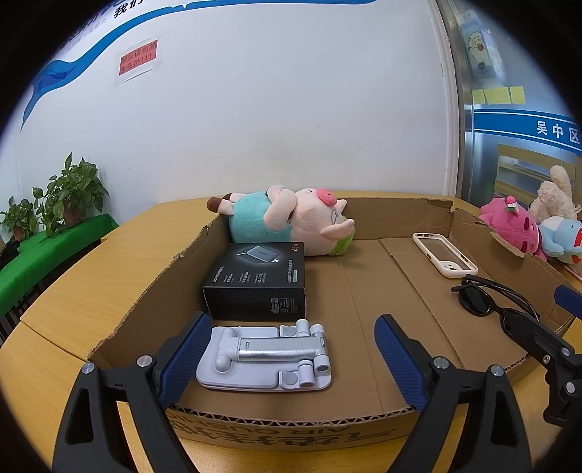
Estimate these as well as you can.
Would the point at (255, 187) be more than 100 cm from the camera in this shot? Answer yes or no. no
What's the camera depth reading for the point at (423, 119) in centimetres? 68.6 cm
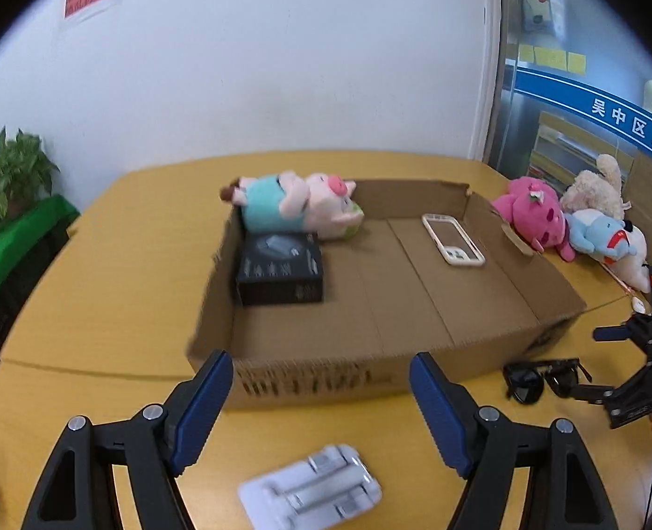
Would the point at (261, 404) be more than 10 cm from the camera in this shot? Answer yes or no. yes
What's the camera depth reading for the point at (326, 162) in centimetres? 78.6 cm
